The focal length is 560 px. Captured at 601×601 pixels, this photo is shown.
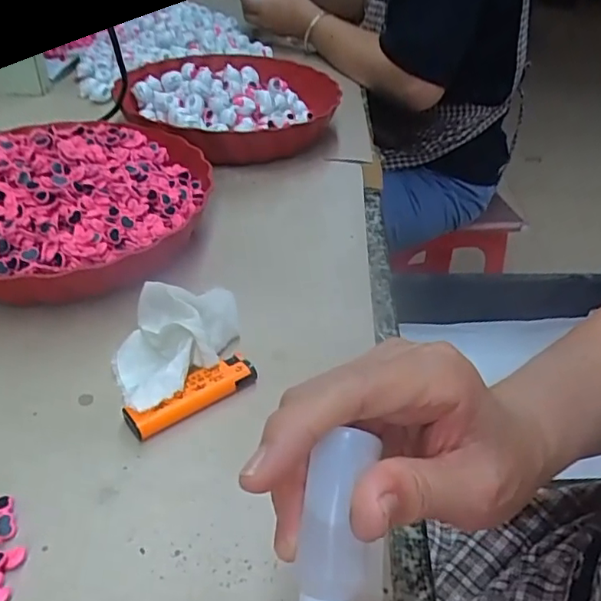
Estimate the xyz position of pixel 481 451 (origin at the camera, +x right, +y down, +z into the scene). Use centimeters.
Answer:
(6.5, 5.4, 20.0)

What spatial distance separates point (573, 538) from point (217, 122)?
0.51m

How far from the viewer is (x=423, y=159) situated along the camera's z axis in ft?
3.18

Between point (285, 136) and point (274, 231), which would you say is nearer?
point (274, 231)

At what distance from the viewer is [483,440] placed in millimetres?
201

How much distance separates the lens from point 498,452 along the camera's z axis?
20.2cm

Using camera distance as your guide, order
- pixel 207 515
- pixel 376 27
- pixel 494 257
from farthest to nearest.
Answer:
pixel 494 257, pixel 376 27, pixel 207 515

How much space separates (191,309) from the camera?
1.150ft

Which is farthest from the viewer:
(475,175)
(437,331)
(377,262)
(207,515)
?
(475,175)

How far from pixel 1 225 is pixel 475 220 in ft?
2.82

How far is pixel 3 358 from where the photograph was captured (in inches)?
14.54

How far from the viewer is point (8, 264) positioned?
377 mm

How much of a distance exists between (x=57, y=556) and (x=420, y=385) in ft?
0.66

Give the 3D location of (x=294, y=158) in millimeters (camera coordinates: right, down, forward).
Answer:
(-6, -151, 591)

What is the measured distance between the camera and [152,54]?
77.4cm

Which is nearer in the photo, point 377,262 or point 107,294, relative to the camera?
point 107,294

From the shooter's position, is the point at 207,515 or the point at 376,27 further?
the point at 376,27

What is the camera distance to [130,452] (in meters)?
0.31

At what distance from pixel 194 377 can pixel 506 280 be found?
50.6 centimetres

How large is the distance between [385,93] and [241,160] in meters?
0.35

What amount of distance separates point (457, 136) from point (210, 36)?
44.5cm

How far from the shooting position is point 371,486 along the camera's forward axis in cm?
16.8

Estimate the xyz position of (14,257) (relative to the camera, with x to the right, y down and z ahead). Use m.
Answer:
(-0.194, -0.029, 0.377)
